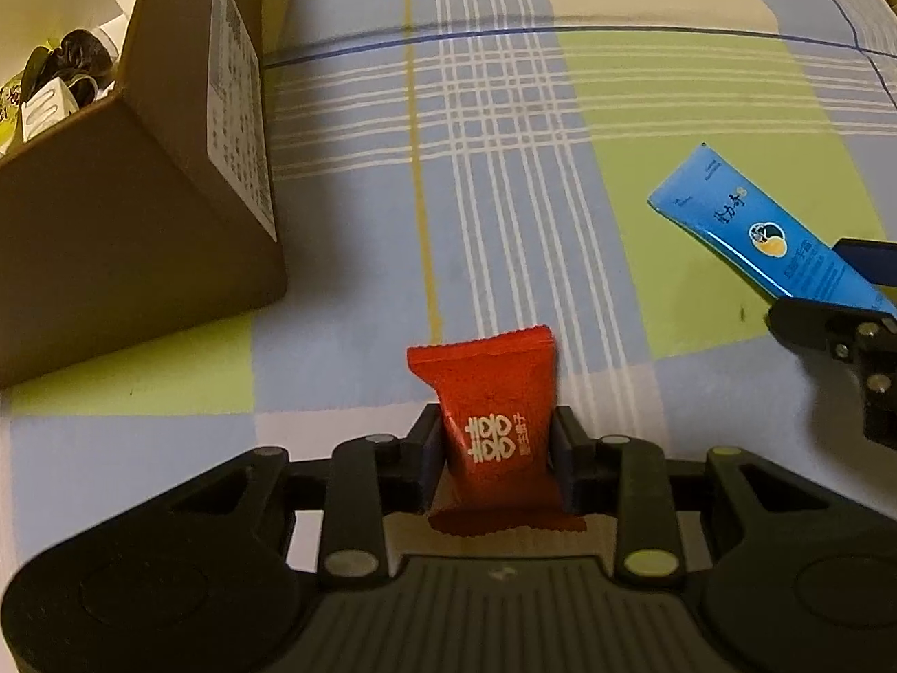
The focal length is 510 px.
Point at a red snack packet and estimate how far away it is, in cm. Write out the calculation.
Location: (493, 385)
Edge pixels: (476, 340), (508, 528)
Size in the image = √((508 - 476)² + (528 - 340)²) = 191 px
Physical size ≈ 5.9 cm
Distance from the camera = focal length · physical size / size in the image = 510 · 5.9 / 191 = 15.8 cm
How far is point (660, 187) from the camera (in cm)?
20.8
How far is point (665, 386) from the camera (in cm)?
17.9
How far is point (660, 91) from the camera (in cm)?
22.8
